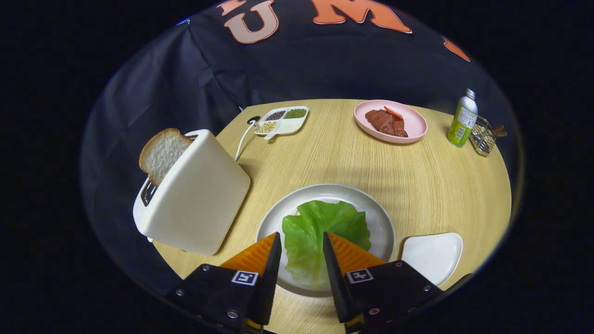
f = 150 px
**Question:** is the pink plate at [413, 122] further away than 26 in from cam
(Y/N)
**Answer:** N.

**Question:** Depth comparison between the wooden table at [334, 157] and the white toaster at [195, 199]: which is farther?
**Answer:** The more distant is the wooden table.

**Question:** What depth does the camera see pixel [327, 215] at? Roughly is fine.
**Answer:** Looks like 8 in.

